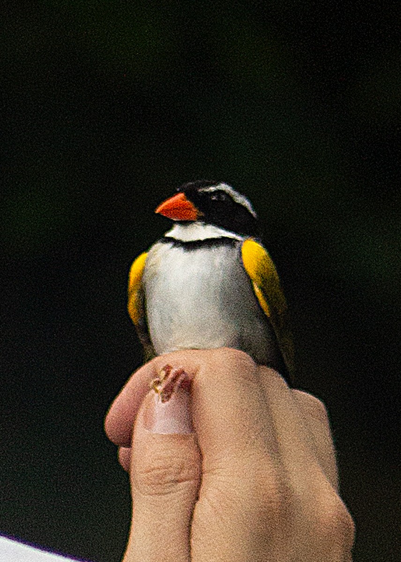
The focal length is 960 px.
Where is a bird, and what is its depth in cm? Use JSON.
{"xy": [210, 281], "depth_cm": 29.5}
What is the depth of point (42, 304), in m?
0.39
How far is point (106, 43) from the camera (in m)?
0.38
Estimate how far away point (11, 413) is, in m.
0.40
